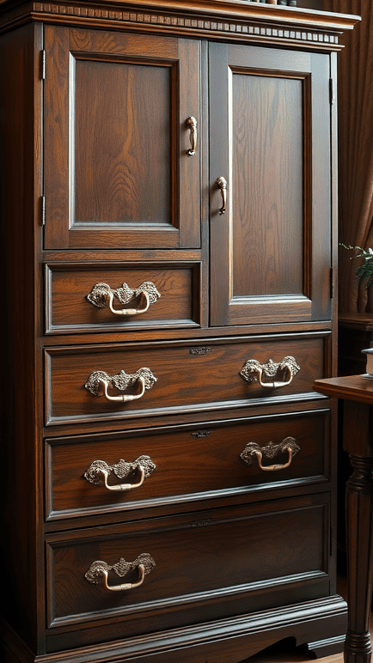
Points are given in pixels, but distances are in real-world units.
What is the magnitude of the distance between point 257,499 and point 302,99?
3.66ft

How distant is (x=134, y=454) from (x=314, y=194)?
0.88 meters

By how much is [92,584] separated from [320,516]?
705mm

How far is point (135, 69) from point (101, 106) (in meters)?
0.13

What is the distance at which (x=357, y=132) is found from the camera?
2903 mm

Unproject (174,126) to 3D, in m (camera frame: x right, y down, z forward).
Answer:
(-0.03, -0.53, 2.17)

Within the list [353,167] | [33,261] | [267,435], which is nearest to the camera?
[33,261]

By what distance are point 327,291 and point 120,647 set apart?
43.4 inches

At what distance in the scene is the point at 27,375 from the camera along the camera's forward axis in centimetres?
206

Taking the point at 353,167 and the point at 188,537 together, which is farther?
the point at 353,167

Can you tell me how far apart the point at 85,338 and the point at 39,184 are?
39 cm

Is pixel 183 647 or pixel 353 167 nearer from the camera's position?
pixel 183 647

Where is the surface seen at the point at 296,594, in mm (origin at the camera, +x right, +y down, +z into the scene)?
(309, 743, 2435)

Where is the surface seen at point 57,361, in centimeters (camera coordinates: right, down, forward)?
(-31, 7, 205)

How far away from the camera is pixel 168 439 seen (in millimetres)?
2212

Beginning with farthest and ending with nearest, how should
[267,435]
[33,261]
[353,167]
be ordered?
[353,167]
[267,435]
[33,261]

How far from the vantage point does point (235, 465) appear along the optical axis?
7.60 feet

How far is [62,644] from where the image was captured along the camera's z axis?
2123 millimetres

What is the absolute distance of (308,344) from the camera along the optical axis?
7.91 feet

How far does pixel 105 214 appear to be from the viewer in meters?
2.09

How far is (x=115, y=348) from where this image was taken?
6.94 ft

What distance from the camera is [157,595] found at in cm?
223

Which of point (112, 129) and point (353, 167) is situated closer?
point (112, 129)
